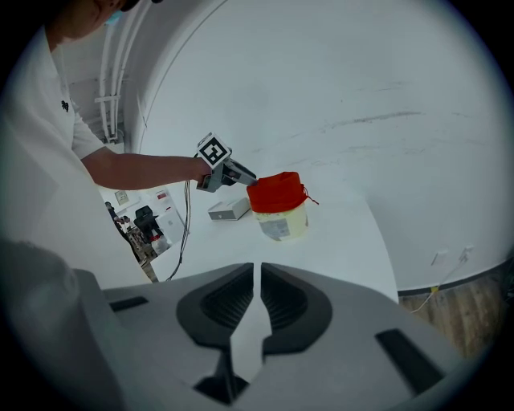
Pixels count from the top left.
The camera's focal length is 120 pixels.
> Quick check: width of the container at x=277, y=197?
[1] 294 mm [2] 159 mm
[2] 159 mm
